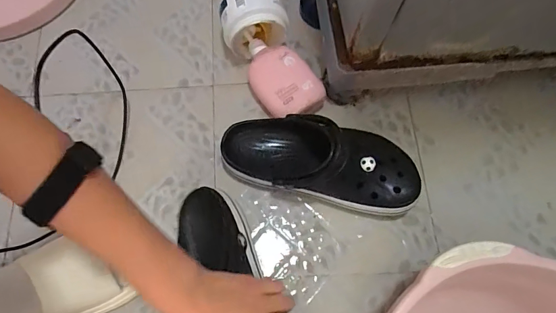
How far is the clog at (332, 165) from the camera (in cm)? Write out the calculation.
Endpoints: (223, 133), (421, 185)
True size ≈ 27.6 cm
Size in pixels = sqrt((421 - 223)^2 + (185 - 133)^2) = 205 px
Focal length ≈ 380 px
Depth = focal length * true size / size in pixels = 380 * 27.6 / 205 = 51.2 cm
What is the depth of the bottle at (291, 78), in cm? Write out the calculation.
Endpoints: (251, 39), (310, 111)
True size ≈ 14.1 cm
Size in pixels = sqrt((310 - 251)^2 + (111 - 39)^2) = 93 px
Depth = focal length * true size / size in pixels = 380 * 14.1 / 93 = 57.6 cm
